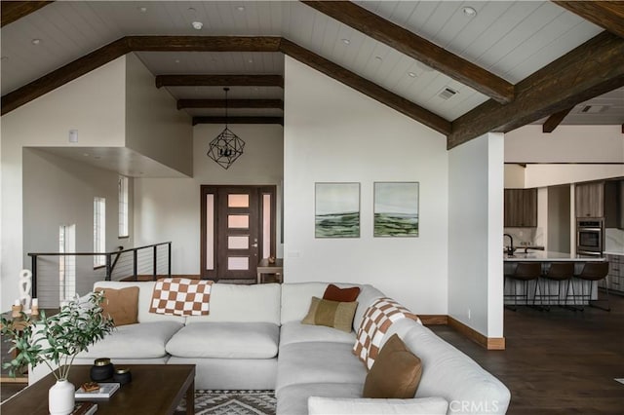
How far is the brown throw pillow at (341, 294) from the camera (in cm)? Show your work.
Endpoints: (324, 291), (358, 295)
Physical size ≈ 32.9 cm
Size in pixels = √((358 - 324)² + (295 - 291)²) = 34 px
Focal length ≈ 430 px
Depth = focal length × physical size / size in pixels = 430 × 32.9 / 34 = 416.1 cm
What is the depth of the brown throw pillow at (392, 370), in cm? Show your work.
Endpoints: (394, 334), (394, 398)
Physical size ≈ 30.8 cm
Size in pixels = 398 - 334 = 64 px
Depth = focal length × physical size / size in pixels = 430 × 30.8 / 64 = 206.9 cm
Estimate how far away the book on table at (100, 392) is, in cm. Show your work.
Endpoints: (74, 392), (117, 390)
Physical size ≈ 24.1 cm
Size in pixels = √((117 - 74)² + (392 - 390)²) = 43 px
Depth = focal length × physical size / size in pixels = 430 × 24.1 / 43 = 241.0 cm
